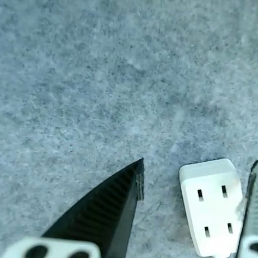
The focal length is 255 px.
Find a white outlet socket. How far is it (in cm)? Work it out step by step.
Position in the image: (211, 205)
Endpoints: (206, 161), (227, 257)
Size in pixels = sqrt((227 - 206)^2 + (257 - 161)^2) = 98 px
True size ≈ 5.3 cm
Depth = focal length * true size / size in pixels = 255 * 5.3 / 98 = 13.8 cm
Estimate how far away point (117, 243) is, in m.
0.090
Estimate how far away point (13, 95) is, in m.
0.125
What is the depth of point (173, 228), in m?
0.154
